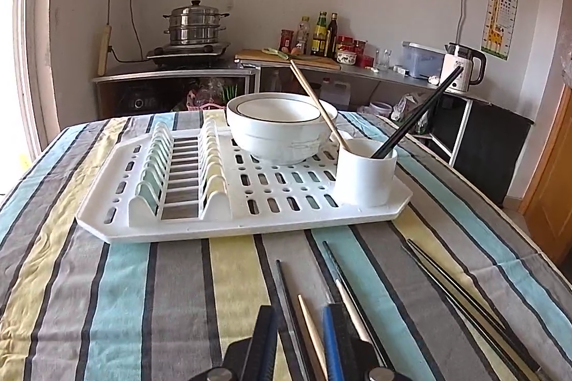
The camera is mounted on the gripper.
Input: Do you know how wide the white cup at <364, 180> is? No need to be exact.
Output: roughly 6 cm
